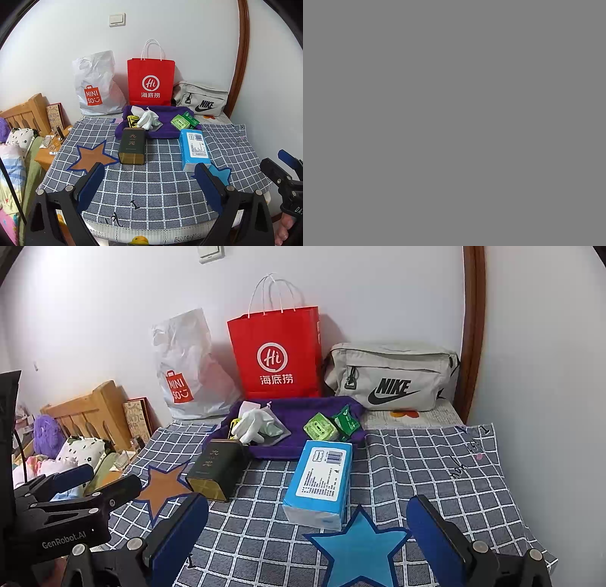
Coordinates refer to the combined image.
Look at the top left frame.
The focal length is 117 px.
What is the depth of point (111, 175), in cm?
33.1
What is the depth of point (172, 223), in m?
0.23
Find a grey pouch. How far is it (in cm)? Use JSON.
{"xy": [201, 99], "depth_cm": 57.7}
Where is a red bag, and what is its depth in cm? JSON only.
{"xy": [150, 81], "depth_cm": 53.4}
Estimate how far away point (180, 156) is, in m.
0.41
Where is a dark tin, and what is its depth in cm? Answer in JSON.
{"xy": [132, 145], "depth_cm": 35.3}
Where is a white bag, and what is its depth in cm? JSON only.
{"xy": [95, 85], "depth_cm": 44.3}
